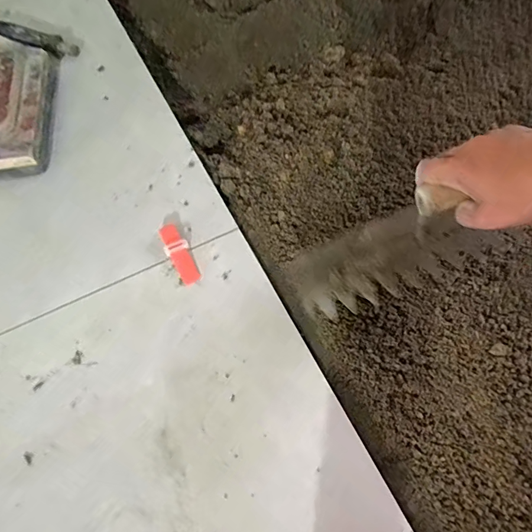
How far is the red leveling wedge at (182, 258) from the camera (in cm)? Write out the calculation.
Edge pixels: (166, 223), (192, 284)
Actual size ≈ 8.4 cm
Apparent size = √((192 − 166)² + (284 − 223)²) = 66 px
Focal length ≈ 420 px
Distance from the camera = focal length × actual size ÷ apparent size = 420 × 8.4 ÷ 66 = 53.5 cm
